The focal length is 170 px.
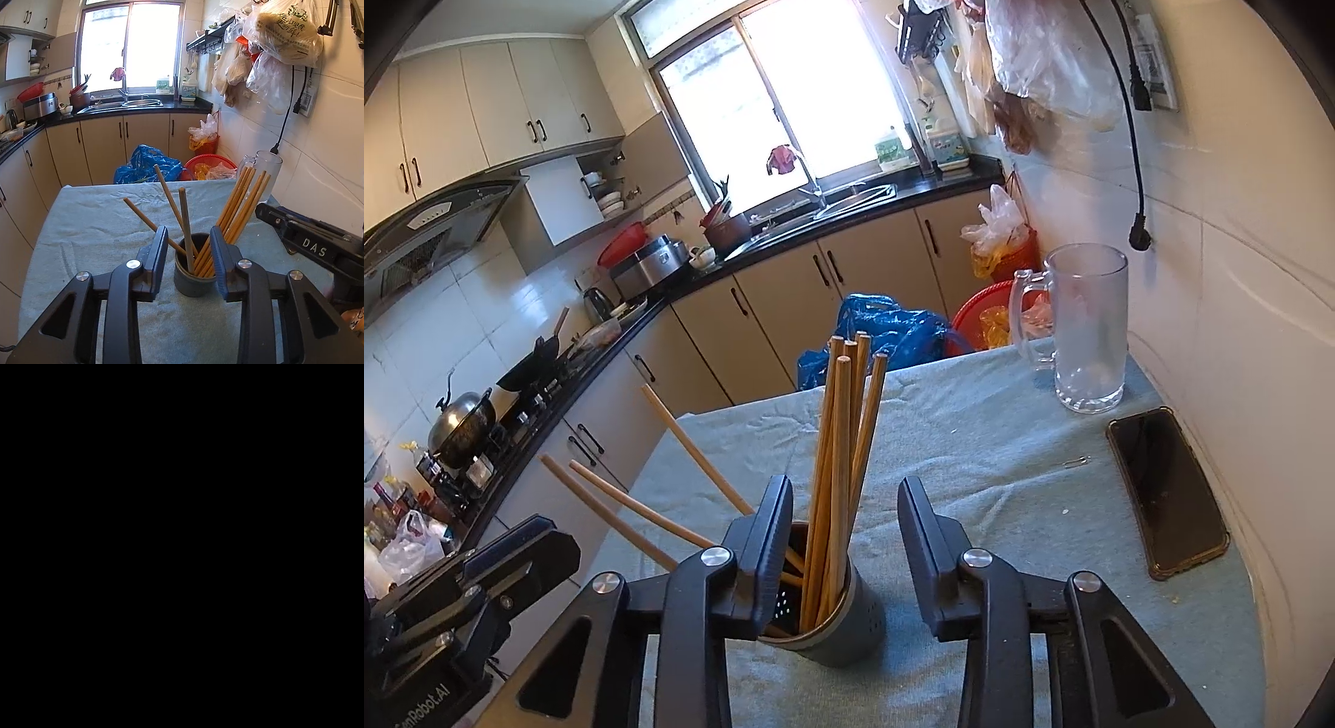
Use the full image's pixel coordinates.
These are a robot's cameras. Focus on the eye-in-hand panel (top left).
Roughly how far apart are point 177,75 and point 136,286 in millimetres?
1902

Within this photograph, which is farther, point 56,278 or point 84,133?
point 84,133

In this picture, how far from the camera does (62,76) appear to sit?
1.245 metres

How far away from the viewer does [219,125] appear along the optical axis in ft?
3.994

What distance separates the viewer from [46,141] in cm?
109.6

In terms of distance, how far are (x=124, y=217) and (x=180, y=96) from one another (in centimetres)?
156.6

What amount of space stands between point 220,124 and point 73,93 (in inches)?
54.10

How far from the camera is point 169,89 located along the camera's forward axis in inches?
65.30

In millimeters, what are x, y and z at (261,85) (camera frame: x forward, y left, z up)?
(523, -293, 367)

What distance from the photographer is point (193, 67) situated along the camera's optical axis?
56.15 inches

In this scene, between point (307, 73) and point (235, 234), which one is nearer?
point (235, 234)

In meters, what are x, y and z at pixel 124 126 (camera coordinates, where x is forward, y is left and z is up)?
(1.253, 0.456, 0.436)

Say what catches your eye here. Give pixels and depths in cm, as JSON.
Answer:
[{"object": "dark cylindrical holder", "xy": [194, 283], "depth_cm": 21.8}]

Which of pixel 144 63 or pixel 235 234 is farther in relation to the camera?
pixel 144 63

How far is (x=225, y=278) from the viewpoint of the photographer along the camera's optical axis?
7.2 cm

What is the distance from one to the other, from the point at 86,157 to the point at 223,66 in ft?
4.130

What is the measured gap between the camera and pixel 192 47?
1.250 m

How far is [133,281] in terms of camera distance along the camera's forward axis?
0.070 meters
